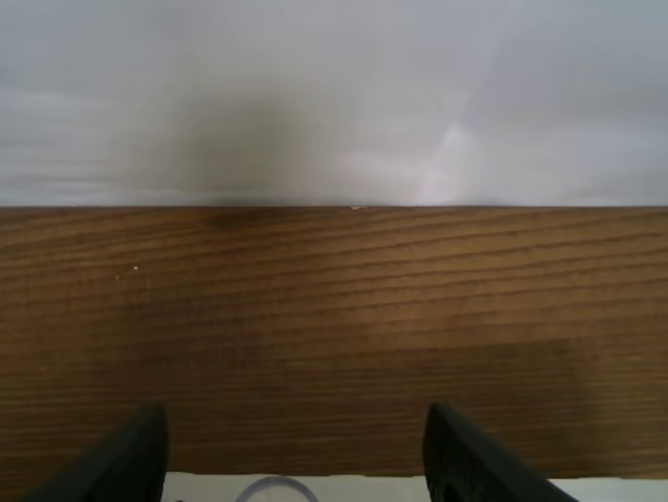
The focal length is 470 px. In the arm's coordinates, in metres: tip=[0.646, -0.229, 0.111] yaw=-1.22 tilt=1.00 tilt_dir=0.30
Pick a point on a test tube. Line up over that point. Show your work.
Test tube: at (274, 482)
Spot straight below the gripper: (284, 479)
Gap right in the image ≈ -0.004 m
Gap up in the image ≈ -0.001 m
Image right, in the arm's axes = (cos(yaw), sin(yaw)) = (cos(-1.22), sin(-1.22)) = (0.344, -0.939)
Image up, in the arm's axes = (-sin(yaw), cos(yaw)) = (0.939, 0.344)
Move = gap right * image right + gap up * image up = -0.004 * (0.344, -0.939) + (-0.001) * (0.939, 0.344) = (-0.002, 0.003) m
Goal = tip + move = (0.646, -0.229) + (-0.002, 0.003) = (0.644, -0.226) m
Length of the move = sqrt((-0.002)^2 + 0.003^2) = 0.004 m
Lined up already (within 0.02 m)? 0.004 < 0.02, so yes
